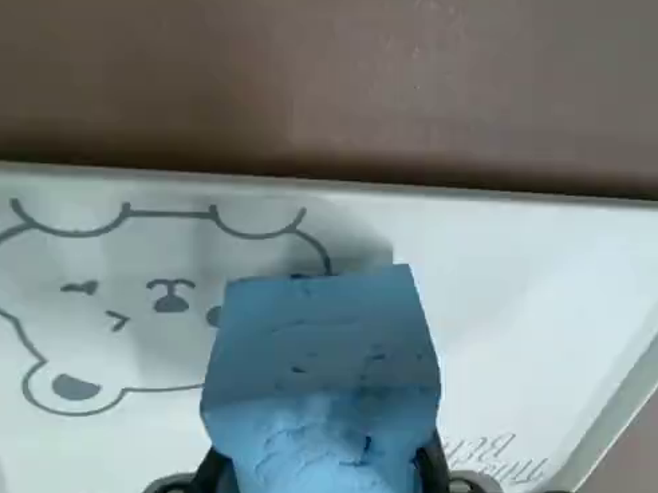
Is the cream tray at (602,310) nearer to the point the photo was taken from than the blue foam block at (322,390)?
No
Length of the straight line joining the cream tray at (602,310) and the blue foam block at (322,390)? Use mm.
~157 mm
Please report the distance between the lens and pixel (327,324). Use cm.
~13.8 cm
